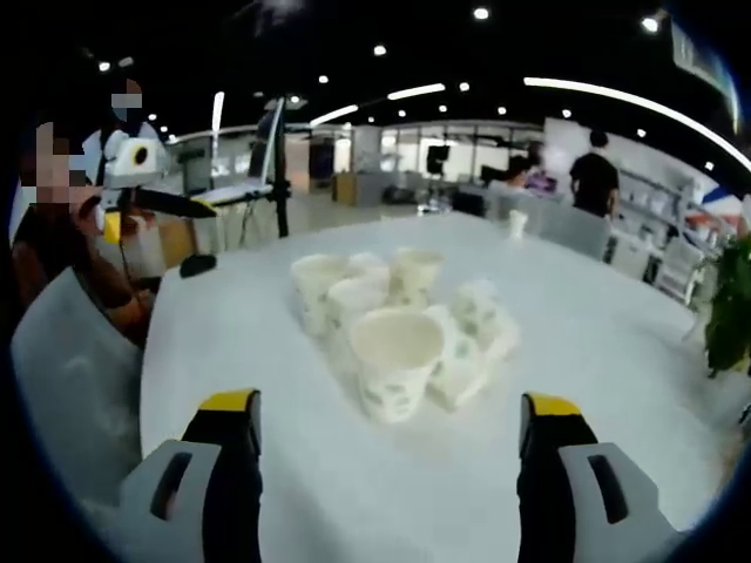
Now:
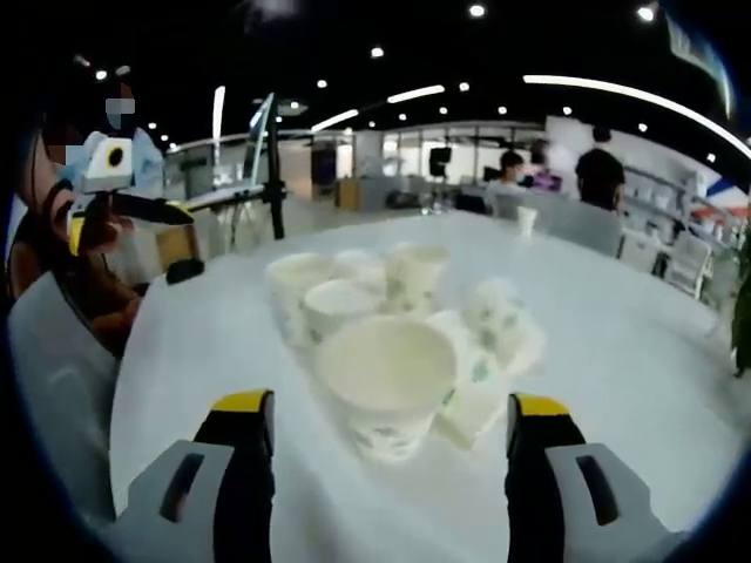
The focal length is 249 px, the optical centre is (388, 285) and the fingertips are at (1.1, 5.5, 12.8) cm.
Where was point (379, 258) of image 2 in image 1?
[384, 260]
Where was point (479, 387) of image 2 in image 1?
[461, 363]
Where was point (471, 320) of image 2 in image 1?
[457, 313]
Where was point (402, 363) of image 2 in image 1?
[404, 342]
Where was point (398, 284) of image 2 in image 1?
[399, 282]
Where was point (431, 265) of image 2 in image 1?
[427, 267]
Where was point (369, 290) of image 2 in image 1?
[376, 287]
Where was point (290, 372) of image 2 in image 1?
[308, 356]
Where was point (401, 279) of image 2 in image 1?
[401, 278]
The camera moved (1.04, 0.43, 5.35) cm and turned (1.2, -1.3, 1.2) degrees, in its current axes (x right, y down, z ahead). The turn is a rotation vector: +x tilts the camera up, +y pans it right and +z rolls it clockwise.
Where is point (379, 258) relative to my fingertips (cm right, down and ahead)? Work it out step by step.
In image 1: (384, 260)
Lens distortion: small
With the camera's turn undone = (384, 260) rotated by (-1.2, 1.3, -1.2) degrees = (389, 265)
Shift in x = 389 − 379 = 10 px
Pixels from centre = 389 − 388 = 1 px
Depth = (focal length × move right − pixels from centre × move ahead) ÷ shift = (249 × 1.04 − 1 × 5.35) ÷ 10 = (258.96 − 5.35) ÷ 10 = 253.61 ÷ 10 = 25.4 cm
Right of the camera = (x − centre x) × depth ÷ focal length = (379 − 388) × 25.4 ÷ 249 = -0.9 cm
Down from the camera = (y − centre y) × depth ÷ focal length = (258 − 285) × 25.4 ÷ 249 = -2.8 cm
Offset = (right, down, depth) − fingertips = (-0.9, -2.8, 25.4) − (1.1, 5.5, 12.8) = (-2.0, -8.3, 12.6) cm
Between the fingers? no
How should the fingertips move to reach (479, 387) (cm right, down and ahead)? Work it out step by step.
In image 1: (461, 363)
Lens distortion: too large to triangulate
Depth ≈ 13.6 cm
Right of the camera ≈ 5.6 cm
Down from the camera ≈ 6.2 cm
Offset = (right, down, depth) − fingertips = (5.6, 6.2, 13.6) − (1.1, 5.5, 12.8) = (4.5, 0.7, 0.8) cm
Between the fingers? maybe
